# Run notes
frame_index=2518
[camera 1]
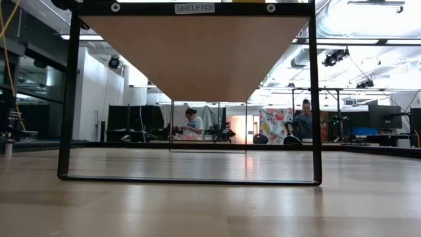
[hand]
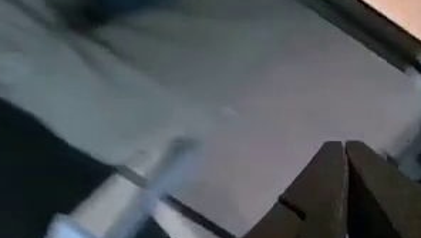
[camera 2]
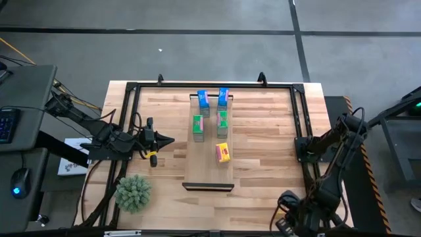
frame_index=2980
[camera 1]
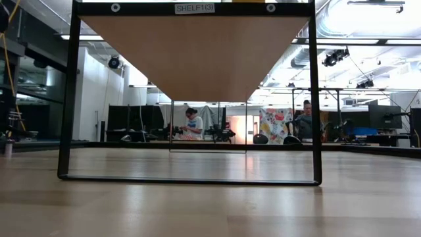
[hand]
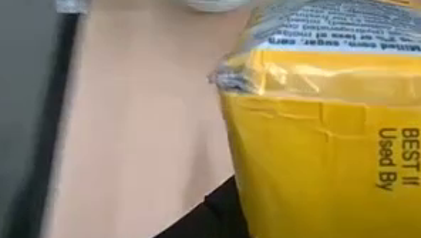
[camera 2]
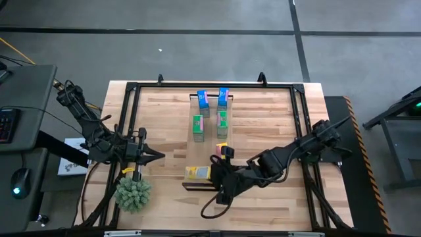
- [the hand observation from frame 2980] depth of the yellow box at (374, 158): 2 in.
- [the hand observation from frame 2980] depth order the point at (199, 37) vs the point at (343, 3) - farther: The point at (199, 37).
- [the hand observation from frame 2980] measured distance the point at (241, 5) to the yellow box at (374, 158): 17 in.
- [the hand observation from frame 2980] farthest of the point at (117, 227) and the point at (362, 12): The point at (117, 227).
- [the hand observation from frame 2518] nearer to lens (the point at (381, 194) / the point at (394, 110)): The point at (381, 194).
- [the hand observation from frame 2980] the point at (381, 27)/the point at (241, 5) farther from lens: The point at (241, 5).
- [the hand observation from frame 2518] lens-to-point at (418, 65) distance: 9 in.
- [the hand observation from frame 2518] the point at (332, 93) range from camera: 11 in.
